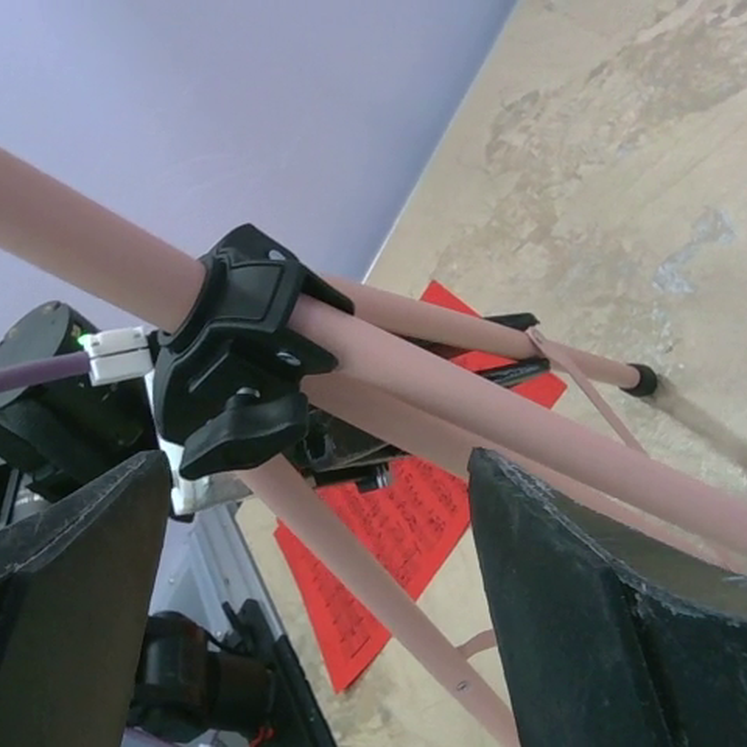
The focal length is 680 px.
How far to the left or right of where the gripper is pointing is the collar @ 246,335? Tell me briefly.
About 1.5 cm left, I think.
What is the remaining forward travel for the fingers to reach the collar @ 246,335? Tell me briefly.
Approximately 3.2 cm.
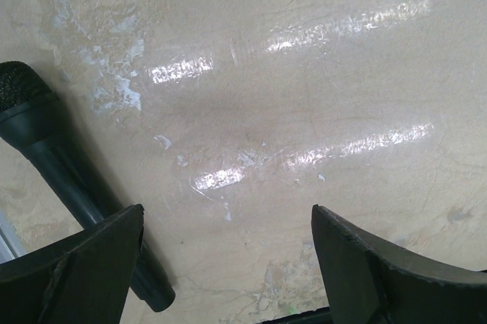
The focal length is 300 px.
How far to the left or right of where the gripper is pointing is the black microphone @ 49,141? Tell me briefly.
About 13.0 cm left, I think.
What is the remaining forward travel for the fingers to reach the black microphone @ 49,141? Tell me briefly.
Approximately 7.1 cm.
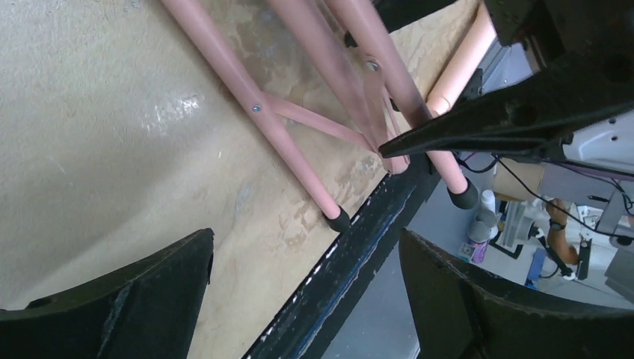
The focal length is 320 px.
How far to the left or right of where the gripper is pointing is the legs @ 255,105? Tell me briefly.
About 2.9 cm left, I think.
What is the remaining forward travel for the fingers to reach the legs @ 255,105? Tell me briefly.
Approximately 7.2 cm.
